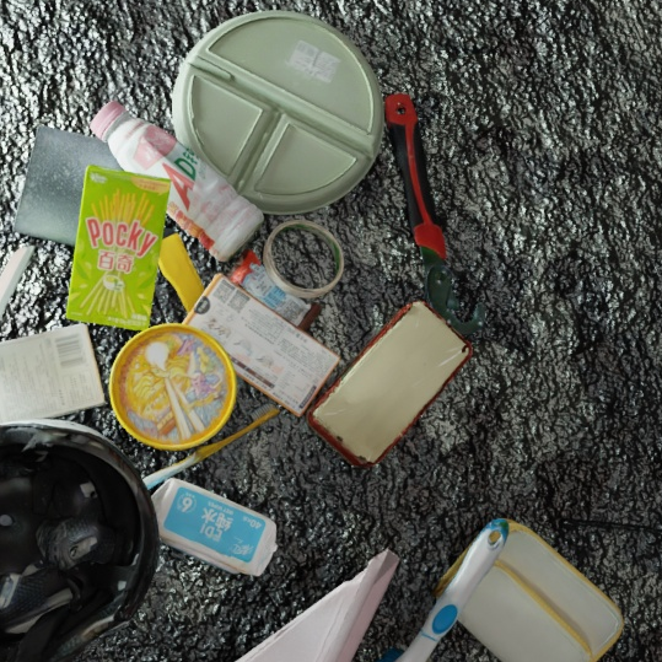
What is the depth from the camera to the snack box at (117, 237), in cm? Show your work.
Opposite edges: (128, 172), (105, 325)
True size across the line of sight: about 15.5 cm
Size in the image = sqrt((128 - 105)^2 + (325 - 172)^2) = 155 px
Focal length: about 1130 px
Distance from the camera = focal length * true size / size in the image = 1130 * 15.5 / 155 = 113.0 cm
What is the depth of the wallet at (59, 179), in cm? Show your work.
Opposite edges: (80, 134), (53, 241)
True size across the line of sight: about 11.5 cm
Size in the image = sqrt((80 - 53)^2 + (241 - 134)^2) = 110 px
Distance from the camera = focal length * true size / size in the image = 1130 * 11.5 / 110 = 118.1 cm
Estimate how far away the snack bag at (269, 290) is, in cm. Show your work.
Opposite edges: (238, 264), (314, 321)
True size across the line of sight: about 9.8 cm
Size in the image = sqrt((314 - 238)^2 + (321 - 264)^2) = 95 px
Distance from the camera = focal length * true size / size in the image = 1130 * 9.8 / 95 = 116.6 cm
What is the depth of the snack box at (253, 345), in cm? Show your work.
Opposite edges: (196, 302), (321, 388)
True size across the line of sight: about 15.3 cm
Size in the image = sqrt((321 - 196)^2 + (388 - 302)^2) = 152 px
Distance from the camera = focal length * true size / size in the image = 1130 * 15.3 / 152 = 113.7 cm
